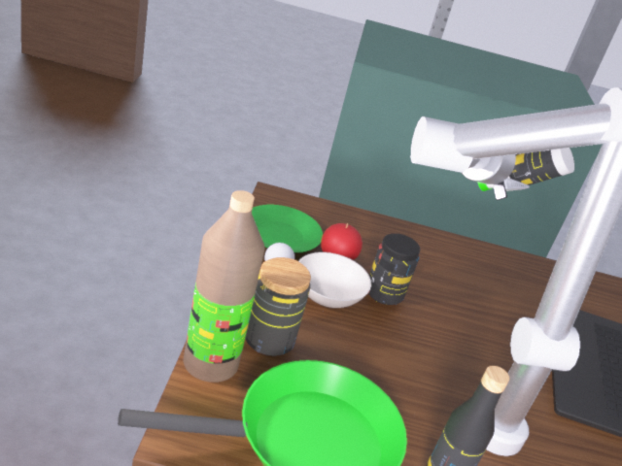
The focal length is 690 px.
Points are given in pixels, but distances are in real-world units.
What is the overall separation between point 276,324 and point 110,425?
906mm

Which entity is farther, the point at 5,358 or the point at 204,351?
the point at 5,358

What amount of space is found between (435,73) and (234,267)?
4.826 feet

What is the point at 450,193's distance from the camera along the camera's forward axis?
7.576ft

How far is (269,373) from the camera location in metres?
1.043

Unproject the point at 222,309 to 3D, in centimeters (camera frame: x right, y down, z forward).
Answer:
(-12.6, 10.8, 98.0)

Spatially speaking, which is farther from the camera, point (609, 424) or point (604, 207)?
point (609, 424)

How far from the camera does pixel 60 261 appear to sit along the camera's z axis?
227.3cm

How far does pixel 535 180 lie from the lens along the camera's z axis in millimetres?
1146

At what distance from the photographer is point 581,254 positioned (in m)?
0.913

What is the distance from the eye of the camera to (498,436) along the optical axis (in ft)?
3.442

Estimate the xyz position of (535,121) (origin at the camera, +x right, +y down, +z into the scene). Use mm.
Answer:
(290, -144, 893)

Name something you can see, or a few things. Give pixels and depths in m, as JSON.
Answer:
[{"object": "bowl", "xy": [335, 280], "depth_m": 1.334}, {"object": "plate", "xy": [287, 227], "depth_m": 1.457}, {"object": "bottle", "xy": [471, 423], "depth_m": 0.886}, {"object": "jar", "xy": [278, 306], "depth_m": 1.070}]

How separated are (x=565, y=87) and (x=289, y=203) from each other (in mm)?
1319

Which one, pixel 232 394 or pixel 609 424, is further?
pixel 609 424

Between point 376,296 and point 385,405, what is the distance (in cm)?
29.5

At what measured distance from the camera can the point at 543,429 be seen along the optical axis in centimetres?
113.3

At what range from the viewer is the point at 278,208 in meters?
1.484
